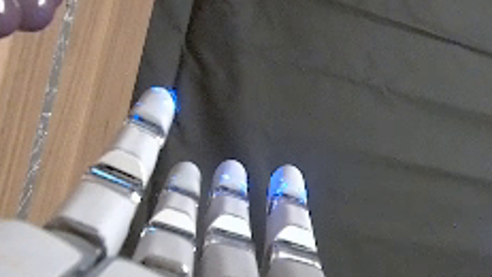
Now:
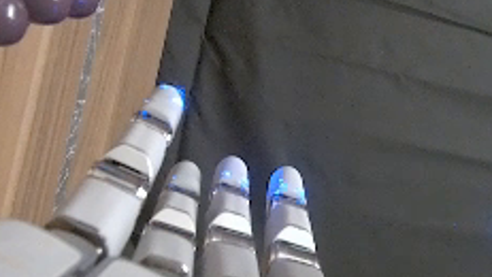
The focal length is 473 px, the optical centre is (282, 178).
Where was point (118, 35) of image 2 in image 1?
[89, 44]
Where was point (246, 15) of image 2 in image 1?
[227, 25]
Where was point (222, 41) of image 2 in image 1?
[203, 50]
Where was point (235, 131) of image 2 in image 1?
[215, 143]
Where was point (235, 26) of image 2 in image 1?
[216, 36]
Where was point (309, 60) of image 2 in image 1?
[292, 72]
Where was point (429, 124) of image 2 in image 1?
[412, 138]
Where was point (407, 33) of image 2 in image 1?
[391, 46]
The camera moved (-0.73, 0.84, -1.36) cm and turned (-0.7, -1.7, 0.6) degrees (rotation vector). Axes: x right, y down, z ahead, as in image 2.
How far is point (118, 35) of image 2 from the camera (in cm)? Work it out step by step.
In image 1: (89, 44)
Lens distortion: small, but non-square pixels can throw off triangulation
Depth ≈ 41.5 cm
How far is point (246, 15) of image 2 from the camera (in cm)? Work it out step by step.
In image 1: (227, 25)
Lens distortion: small, but non-square pixels can throw off triangulation
Depth ≈ 64.0 cm
